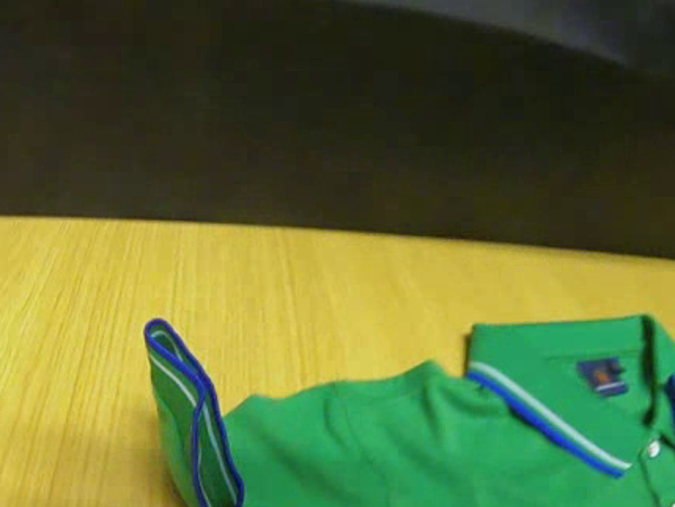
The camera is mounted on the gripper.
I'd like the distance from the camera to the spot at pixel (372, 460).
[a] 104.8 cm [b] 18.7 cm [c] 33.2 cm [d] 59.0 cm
[b] 18.7 cm
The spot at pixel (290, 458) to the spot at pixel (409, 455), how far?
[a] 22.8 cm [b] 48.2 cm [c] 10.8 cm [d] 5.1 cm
[d] 5.1 cm
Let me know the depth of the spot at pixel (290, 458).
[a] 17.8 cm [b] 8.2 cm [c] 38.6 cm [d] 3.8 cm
[a] 17.8 cm
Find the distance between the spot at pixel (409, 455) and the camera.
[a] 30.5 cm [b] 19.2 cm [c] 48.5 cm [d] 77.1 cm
[b] 19.2 cm
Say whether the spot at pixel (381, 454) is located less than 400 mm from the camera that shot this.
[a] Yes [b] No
[a] Yes
